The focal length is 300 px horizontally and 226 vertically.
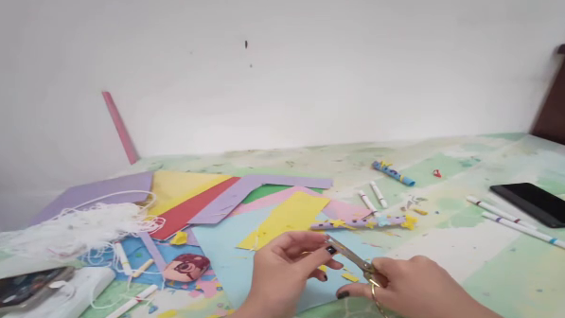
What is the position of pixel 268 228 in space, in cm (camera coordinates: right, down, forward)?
(-2.3, 14.7, 46.0)

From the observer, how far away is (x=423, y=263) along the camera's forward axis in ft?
0.836

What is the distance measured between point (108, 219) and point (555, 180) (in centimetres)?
83.2

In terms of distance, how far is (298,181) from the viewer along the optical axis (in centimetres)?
66.3

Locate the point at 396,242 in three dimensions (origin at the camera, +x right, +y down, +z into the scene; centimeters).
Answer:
(16.4, 15.6, 39.2)

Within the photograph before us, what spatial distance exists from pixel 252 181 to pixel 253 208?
0.161 m

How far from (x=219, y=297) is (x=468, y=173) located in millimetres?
592

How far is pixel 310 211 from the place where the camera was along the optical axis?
19.95 inches

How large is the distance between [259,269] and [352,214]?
0.262m

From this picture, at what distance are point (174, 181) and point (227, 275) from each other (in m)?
0.449

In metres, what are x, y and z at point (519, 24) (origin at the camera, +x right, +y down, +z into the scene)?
(0.598, -0.434, 0.849)

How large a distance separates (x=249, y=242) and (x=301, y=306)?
0.163m

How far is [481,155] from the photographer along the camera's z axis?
729 mm

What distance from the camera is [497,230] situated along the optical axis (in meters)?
0.395

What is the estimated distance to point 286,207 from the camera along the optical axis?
539 mm

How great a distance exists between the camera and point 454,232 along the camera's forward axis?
15.85 inches

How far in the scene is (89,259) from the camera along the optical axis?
43.2 cm

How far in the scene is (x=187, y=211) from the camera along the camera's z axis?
549 mm
